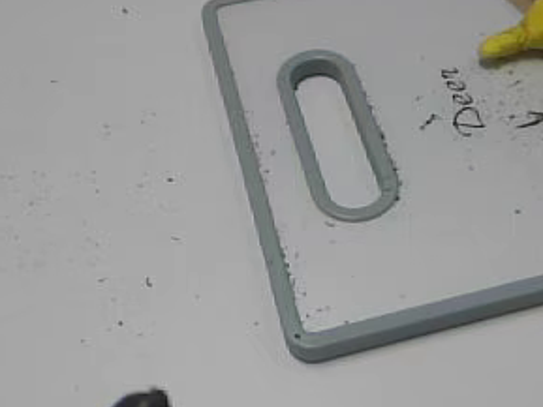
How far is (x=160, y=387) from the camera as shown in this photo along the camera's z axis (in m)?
0.368

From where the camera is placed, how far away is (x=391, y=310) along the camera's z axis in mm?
370

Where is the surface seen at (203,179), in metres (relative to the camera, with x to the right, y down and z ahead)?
(-0.031, -0.011, 0.430)

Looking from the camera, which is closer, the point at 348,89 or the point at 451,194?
the point at 451,194

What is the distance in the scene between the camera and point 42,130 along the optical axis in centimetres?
45.8

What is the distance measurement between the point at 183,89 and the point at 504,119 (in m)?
0.159

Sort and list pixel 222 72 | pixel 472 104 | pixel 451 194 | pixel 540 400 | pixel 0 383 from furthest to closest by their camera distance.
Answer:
pixel 222 72 > pixel 472 104 > pixel 451 194 > pixel 0 383 > pixel 540 400

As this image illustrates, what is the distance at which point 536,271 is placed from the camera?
0.375m

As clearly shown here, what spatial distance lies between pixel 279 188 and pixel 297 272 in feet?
0.156

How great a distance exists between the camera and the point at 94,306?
0.394m

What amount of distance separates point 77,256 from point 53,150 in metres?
0.065

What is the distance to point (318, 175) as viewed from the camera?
418mm

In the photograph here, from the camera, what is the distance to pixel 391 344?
37.0cm

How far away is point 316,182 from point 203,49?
0.113 metres

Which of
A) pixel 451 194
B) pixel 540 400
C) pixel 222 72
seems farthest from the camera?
pixel 222 72

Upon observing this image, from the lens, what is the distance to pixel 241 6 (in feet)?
1.627

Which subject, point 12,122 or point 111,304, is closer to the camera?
point 111,304

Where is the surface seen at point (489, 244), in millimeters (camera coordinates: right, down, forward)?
(93, 18, 386)

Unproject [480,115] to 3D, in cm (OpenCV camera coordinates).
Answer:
(9.9, -4.2, 43.1)

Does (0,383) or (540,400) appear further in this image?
(0,383)

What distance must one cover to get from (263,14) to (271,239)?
146mm

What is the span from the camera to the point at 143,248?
409 mm

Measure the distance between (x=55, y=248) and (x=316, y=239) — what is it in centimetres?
11.5
